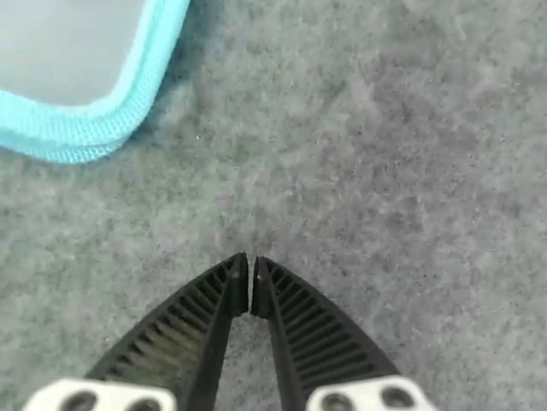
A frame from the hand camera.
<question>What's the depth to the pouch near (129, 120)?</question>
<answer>0.117 meters</answer>
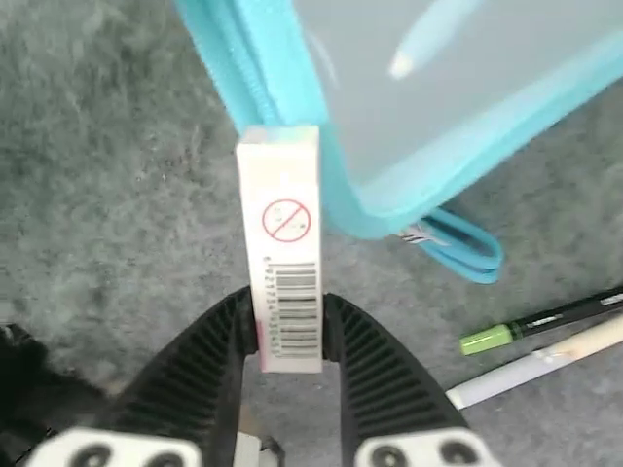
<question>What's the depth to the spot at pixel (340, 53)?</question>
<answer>0.189 meters</answer>
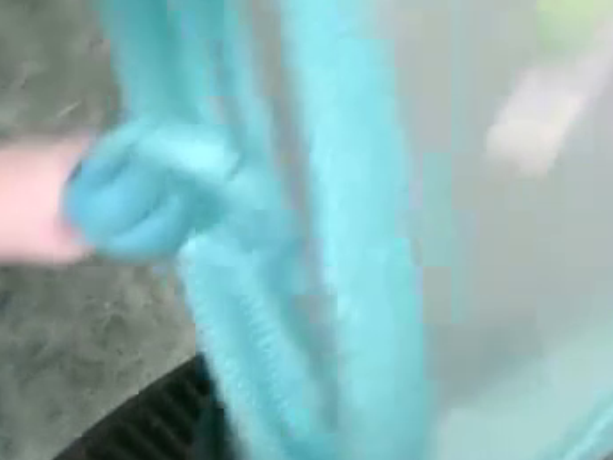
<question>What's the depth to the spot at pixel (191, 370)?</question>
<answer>0.119 meters</answer>
